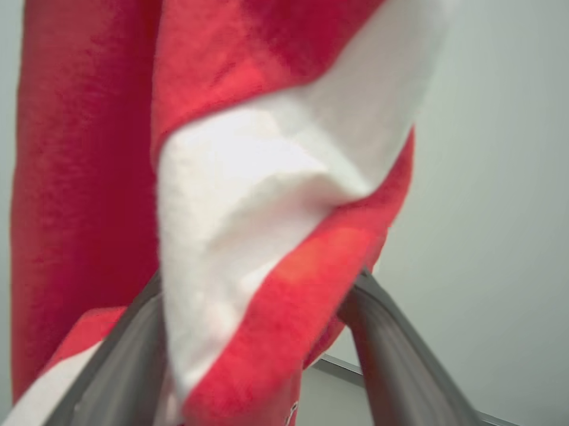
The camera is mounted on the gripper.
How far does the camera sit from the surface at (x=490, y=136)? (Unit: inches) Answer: 17.1 inches
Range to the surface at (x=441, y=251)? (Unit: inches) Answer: 19.8 inches
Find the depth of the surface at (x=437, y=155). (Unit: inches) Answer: 18.3 inches
